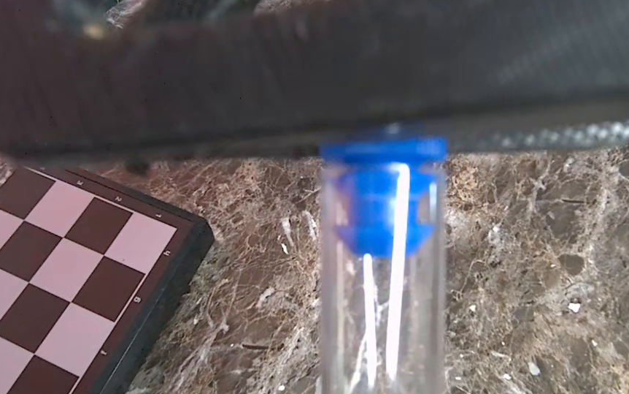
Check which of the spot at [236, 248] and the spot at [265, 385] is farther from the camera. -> the spot at [236, 248]
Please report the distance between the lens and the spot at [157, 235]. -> 33.4 centimeters
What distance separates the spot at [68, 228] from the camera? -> 34.2 centimeters
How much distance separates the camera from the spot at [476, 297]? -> 32.2 centimeters
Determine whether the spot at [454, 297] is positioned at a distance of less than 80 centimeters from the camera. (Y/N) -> Y
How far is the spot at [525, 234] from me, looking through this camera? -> 34.3 centimeters
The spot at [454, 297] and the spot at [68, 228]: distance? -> 25.9 centimeters
